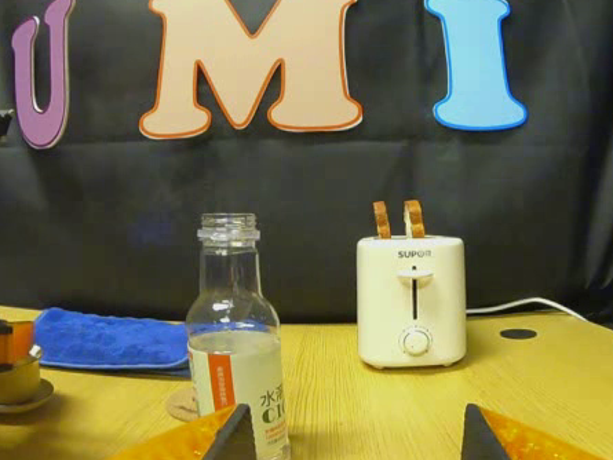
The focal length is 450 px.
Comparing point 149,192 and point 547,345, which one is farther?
point 149,192

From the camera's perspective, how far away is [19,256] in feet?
2.560

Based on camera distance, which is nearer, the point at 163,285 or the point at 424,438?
the point at 424,438

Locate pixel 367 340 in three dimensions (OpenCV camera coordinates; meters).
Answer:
(0.070, 0.151, 0.504)

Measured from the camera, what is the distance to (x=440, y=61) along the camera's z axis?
0.682 metres

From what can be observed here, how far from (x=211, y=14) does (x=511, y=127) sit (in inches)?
22.98

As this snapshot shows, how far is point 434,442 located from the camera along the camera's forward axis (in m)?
0.300

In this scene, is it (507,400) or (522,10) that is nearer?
(507,400)

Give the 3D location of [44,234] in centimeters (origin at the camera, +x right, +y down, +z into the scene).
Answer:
(-52.7, 1.3, 76.7)

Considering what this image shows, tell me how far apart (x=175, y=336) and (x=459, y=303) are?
36.7 centimetres

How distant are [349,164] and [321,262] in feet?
0.624

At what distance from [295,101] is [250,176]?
0.528ft

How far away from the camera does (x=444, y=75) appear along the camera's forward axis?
0.682 meters

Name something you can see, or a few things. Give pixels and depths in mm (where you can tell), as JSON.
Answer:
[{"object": "teacup", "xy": [8, 387]}, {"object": "bottle", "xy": [233, 350], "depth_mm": 257}]

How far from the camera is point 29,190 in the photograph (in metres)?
0.759

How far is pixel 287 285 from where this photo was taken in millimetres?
751

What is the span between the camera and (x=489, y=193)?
68.0cm

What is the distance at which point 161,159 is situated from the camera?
728 millimetres
